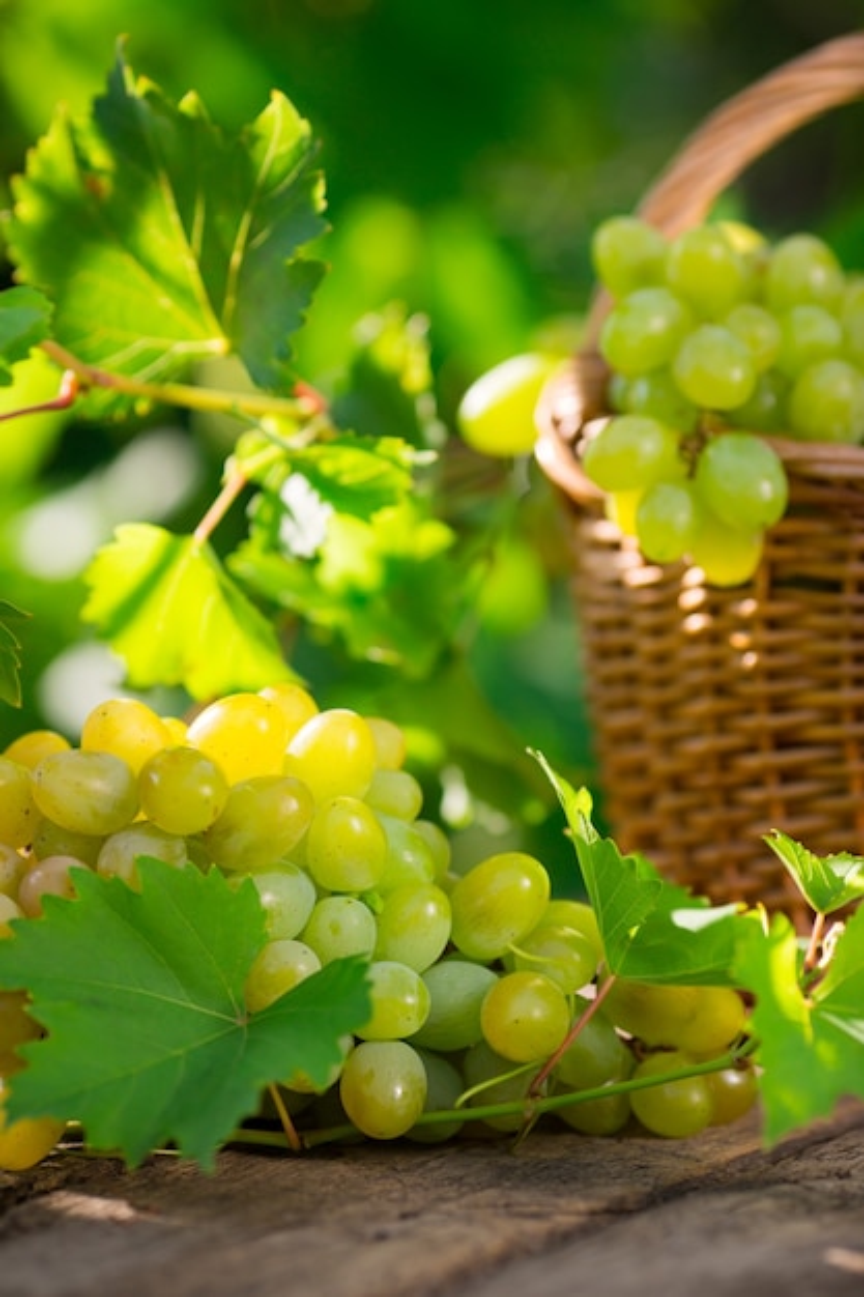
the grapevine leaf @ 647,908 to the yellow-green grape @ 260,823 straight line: 80 millimeters
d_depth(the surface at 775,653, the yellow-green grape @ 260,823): 129 millimeters
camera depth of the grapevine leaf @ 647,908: 464 millimeters
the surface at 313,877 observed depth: 496 millimeters
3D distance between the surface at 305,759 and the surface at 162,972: 71 millimeters
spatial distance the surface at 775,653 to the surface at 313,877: 167 millimeters
